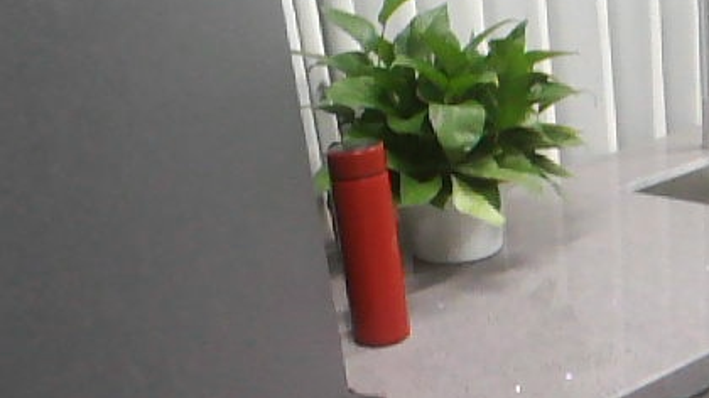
**Question:** width check, the red bottle at (370, 247) vs 30 mm: is it wider
**Answer:** yes

**Question:** how long is the red bottle at (370, 247) actually, not in the image
Use mm.
**Answer:** 241 mm

**Question:** which of the counter at (608, 329) and the door at (53, 177) does the camera see from farther away
**Answer:** the counter

**Question:** Could you estimate how far the red bottle at (370, 247) is from the camera in mm?
**Answer:** 959 mm

**Question:** How far off is the plant at (448, 127) from the red bottle at (370, 247) in mm?
**Answer:** 217 mm

